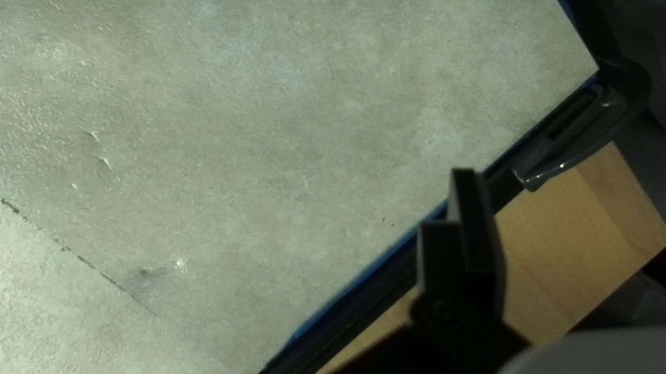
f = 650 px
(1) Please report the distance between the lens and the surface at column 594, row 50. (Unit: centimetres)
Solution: Somewhere near 40cm.
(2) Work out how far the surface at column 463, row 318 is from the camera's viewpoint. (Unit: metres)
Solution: 0.10m.
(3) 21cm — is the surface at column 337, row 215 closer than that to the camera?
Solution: No
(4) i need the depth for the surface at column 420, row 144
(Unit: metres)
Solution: The surface at column 420, row 144 sits about 0.40m away.
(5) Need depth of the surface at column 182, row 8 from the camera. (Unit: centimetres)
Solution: Roughly 34cm.
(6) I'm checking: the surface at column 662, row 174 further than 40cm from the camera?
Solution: Yes
